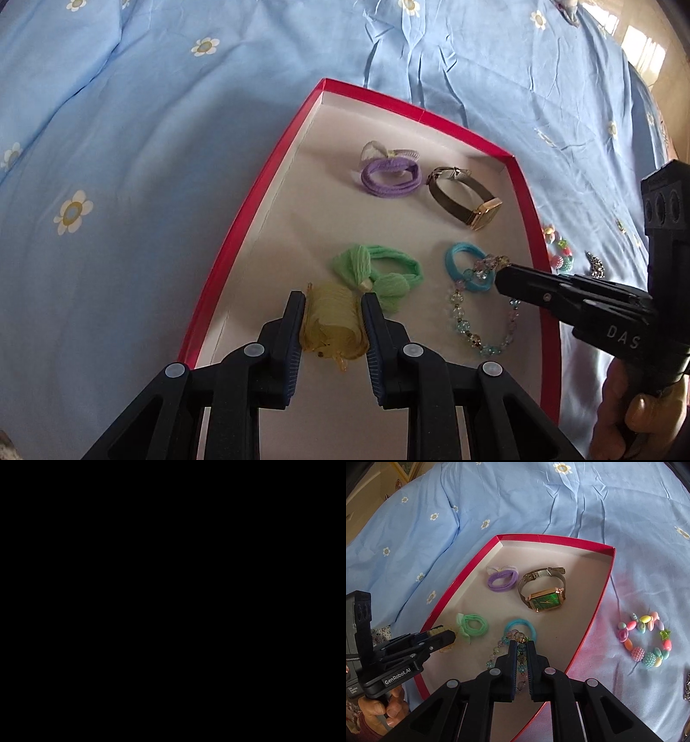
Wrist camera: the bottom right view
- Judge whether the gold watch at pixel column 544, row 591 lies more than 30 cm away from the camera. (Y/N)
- N
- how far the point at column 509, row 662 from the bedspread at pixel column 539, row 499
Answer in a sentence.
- The point at column 509, row 662 and the bedspread at pixel column 539, row 499 are 39.8 cm apart.
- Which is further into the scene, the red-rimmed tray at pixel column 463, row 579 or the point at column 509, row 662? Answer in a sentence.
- Of the red-rimmed tray at pixel column 463, row 579 and the point at column 509, row 662, the more distant from the viewpoint is the red-rimmed tray at pixel column 463, row 579.
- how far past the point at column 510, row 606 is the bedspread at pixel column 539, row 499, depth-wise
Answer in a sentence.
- Compared with the point at column 510, row 606, the bedspread at pixel column 539, row 499 is farther from the lens by 13.0 cm.
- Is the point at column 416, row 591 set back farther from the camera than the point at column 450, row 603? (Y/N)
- Y
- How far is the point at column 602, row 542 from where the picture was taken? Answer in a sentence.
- The distance between the lens and the point at column 602, row 542 is 18.5 cm.
